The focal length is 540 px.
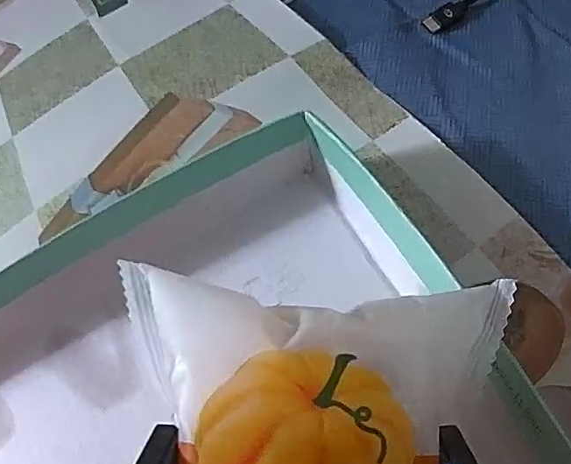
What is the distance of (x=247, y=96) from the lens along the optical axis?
22.7cm

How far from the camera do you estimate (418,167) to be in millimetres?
196

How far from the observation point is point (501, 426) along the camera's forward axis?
13.7cm

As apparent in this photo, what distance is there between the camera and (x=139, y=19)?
275 millimetres

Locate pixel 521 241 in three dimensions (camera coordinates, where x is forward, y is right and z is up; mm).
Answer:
(173, 81, -2)

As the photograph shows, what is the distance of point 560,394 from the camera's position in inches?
5.68

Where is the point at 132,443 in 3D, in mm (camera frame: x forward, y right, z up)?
(157, -49, -66)

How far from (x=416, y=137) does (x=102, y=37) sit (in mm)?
182

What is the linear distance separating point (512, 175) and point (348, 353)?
11.6 centimetres

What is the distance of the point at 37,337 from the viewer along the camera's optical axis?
0.180m

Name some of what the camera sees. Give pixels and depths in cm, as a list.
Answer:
- pumpkin bread packet (307, 432): 9.7 cm

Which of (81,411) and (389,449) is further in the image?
(81,411)

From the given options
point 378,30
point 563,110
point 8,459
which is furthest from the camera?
point 378,30

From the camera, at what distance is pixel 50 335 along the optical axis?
18.1cm

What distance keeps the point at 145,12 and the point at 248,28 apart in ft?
0.225

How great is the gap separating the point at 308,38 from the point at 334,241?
4.30 inches

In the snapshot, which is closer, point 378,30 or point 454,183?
point 454,183

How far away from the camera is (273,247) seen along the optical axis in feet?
0.613
